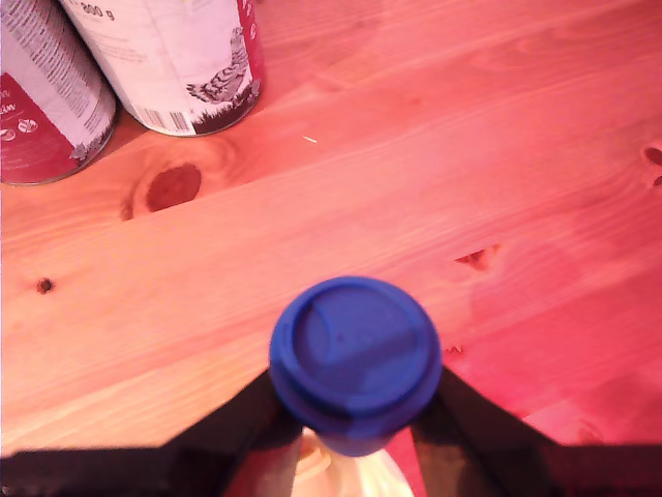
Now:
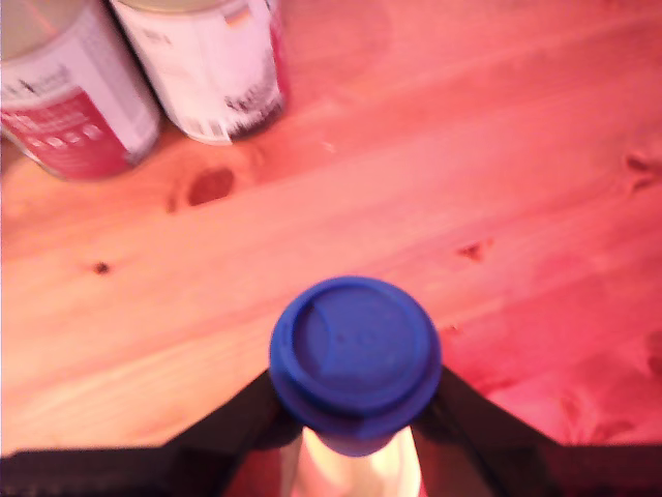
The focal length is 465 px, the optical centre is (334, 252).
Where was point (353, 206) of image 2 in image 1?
[339, 209]
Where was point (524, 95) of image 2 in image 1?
[530, 80]
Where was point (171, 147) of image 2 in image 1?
[128, 143]
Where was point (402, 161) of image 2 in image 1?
[395, 156]
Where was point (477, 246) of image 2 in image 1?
[481, 254]
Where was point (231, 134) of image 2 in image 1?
[197, 127]
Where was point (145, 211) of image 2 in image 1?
[98, 218]
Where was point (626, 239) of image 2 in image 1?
[648, 243]
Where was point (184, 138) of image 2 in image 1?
[144, 132]
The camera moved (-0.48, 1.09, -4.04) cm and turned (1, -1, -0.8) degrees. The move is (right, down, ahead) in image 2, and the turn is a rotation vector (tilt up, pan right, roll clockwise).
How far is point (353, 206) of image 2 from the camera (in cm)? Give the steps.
In image 1: (339, 209)
Lens distortion: small
With the camera's turn undone = (339, 209) rotated by (-1, 1, 0.8) degrees = (348, 217)
Parallax in y = 217 - 206 = 11 px
Pixels from centre = 217 - 252 = -35 px
Depth = (focal length × move down - pixels from centre × move ahead) / parallax = (465 × 1.09 - (-35) × (-4.04)) / 11 = (506.85 - 141.4) / 11 = 365.45 / 11 = 33.2 cm
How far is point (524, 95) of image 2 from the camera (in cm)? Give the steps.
In image 1: (530, 80)
Lens distortion: small
With the camera's turn undone = (530, 80) rotated by (-1, 1, 0.8) degrees = (541, 91)
Parallax in x = 541 - 524 = 17 px
Pixels from centre = 541 - 334 = 207 px
Depth = (focal length × move right - pixels from centre × move ahead) / parallax = (465 × (-0.48) - 207 × (-4.04)) / 17 = (-223.2 - (-836.28)) / 17 = 613.08 / 17 = 36.1 cm
